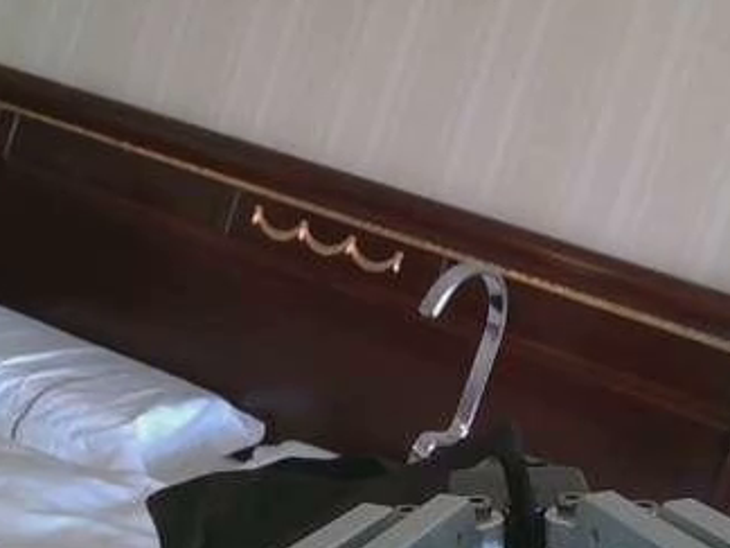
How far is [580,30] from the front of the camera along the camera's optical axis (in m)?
1.732

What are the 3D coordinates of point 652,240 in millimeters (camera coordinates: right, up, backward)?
(551, 65, -1654)

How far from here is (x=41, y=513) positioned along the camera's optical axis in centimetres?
109.2

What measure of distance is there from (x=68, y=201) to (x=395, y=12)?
85.6cm

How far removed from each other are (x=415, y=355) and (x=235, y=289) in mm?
427

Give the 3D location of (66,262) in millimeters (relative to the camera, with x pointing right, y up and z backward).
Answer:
(-669, 25, -2092)

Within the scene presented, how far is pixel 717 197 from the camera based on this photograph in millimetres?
1614

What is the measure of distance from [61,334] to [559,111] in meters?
1.155

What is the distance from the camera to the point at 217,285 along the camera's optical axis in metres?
1.944

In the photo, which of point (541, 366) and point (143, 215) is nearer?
point (541, 366)

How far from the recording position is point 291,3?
1970 mm

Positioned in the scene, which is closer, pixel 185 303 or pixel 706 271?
pixel 706 271

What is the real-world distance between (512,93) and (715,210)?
0.465 meters

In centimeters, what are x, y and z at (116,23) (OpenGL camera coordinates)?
(-57.2, 58.2, -213.5)

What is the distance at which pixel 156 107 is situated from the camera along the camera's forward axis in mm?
2079

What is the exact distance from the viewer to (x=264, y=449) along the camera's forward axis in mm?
1727

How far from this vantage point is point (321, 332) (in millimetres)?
1845

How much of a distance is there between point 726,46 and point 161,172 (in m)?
1.209

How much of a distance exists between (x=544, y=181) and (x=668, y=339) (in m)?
0.397

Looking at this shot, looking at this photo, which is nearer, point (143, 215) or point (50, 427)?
point (50, 427)

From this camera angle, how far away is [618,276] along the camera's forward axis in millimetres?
1616
